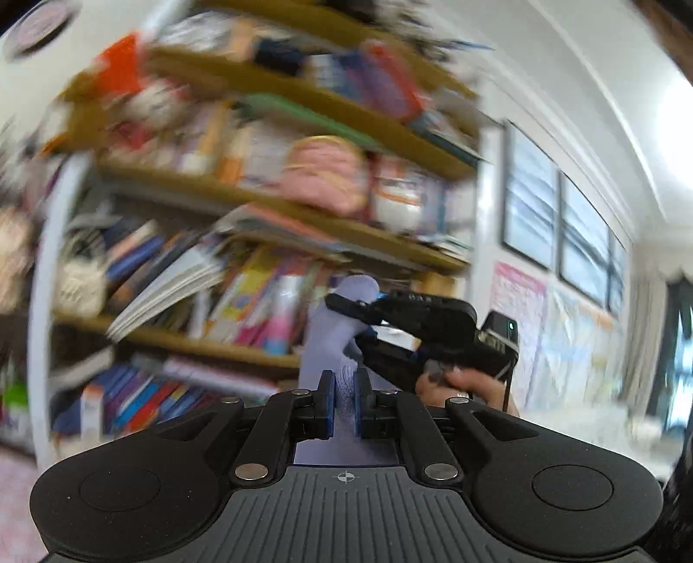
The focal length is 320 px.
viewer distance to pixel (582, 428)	1501 millimetres
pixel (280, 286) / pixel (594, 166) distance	2484 millimetres
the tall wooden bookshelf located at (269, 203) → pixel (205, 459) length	544 millimetres
